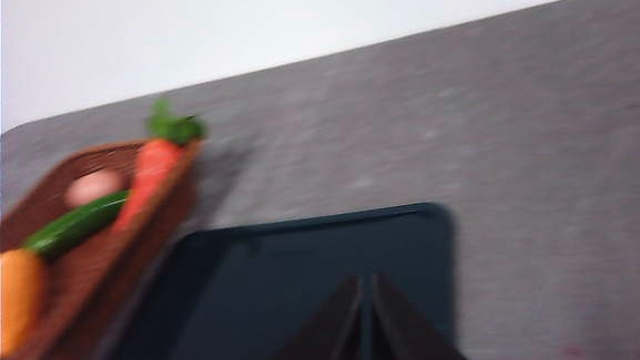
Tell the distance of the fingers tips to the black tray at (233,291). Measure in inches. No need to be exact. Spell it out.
Twelve inches
